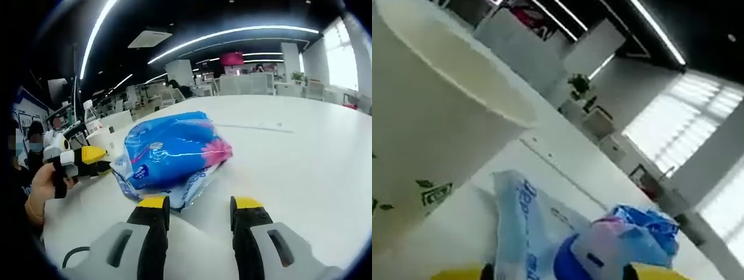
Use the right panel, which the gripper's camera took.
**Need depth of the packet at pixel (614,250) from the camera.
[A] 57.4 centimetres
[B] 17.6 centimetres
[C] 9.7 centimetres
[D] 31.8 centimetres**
B

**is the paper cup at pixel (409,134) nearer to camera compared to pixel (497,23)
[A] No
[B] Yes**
B

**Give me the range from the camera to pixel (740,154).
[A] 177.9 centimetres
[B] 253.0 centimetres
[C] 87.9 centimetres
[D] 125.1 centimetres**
B

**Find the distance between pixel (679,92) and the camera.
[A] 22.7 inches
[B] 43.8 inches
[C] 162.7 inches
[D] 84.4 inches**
C

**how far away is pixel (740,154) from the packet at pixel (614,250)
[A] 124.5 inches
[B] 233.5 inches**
A

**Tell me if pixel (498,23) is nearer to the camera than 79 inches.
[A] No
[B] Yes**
B

